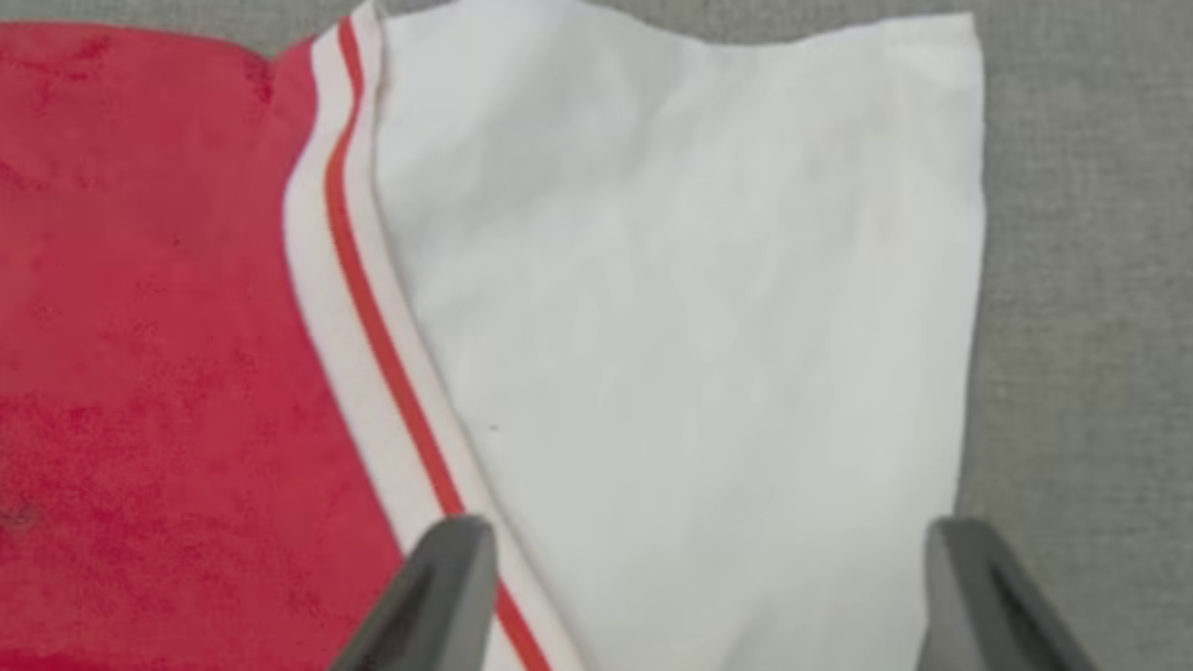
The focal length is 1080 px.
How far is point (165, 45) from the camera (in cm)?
21.4
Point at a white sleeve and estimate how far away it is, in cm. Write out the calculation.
Position in the image: (687, 221)
Endpoints: (437, 375), (963, 405)
Apparent size = √((963 - 437)² + (405 - 375)²) = 527 px
Real size ≈ 8.9 cm
Depth = focal length × real size / apparent size = 1080 × 8.9 / 527 = 18.2 cm
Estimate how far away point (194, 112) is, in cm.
20.8
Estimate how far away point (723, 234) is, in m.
0.190
